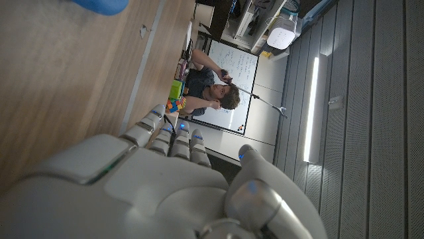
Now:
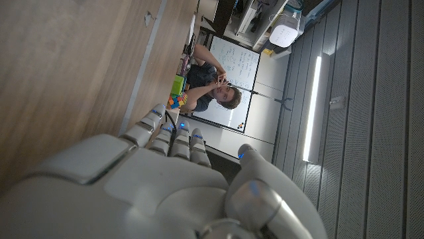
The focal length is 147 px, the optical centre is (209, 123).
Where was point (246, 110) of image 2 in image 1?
[246, 112]
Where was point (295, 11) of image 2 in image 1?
[292, 14]
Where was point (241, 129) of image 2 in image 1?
[241, 131]
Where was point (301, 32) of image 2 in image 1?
[298, 34]
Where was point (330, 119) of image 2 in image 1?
[329, 119]
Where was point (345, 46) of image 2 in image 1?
[342, 47]
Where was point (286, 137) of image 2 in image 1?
[286, 138]
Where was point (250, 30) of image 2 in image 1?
[247, 33]
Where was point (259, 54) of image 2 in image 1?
[257, 56]
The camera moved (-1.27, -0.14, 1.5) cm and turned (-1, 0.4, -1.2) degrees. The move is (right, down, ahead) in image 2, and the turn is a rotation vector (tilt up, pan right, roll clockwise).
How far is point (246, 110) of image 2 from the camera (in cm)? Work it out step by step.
Match in image 1: (246, 112)
Lens distortion: small
Corrected for the turn = (246, 112) rotated by (1, -0.4, 1.2) degrees = (245, 110)
Shift in x = 245 - 246 = -1 px, too small to triangulate
Estimated depth ≈ 213.5 cm
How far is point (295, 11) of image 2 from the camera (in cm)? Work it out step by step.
Match in image 1: (292, 14)
Lens distortion: small, but non-square pixels can throw off triangulation
Estimated depth ≈ 176.2 cm
